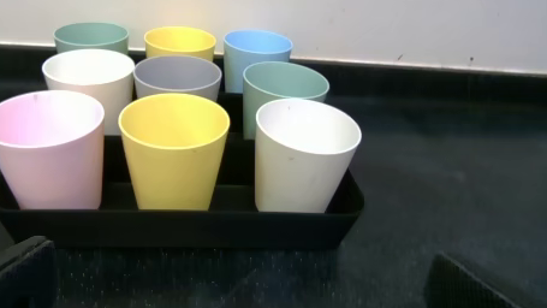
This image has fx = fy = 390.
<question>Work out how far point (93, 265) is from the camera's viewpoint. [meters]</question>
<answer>about 0.253 m</answer>
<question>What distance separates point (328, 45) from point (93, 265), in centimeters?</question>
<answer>about 37.5 cm</answer>
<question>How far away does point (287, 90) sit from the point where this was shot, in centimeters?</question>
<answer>about 37.2 cm</answer>
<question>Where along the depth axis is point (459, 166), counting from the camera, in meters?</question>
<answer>about 0.440 m</answer>
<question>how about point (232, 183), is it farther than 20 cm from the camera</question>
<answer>yes</answer>
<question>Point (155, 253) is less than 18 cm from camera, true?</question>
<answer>no</answer>
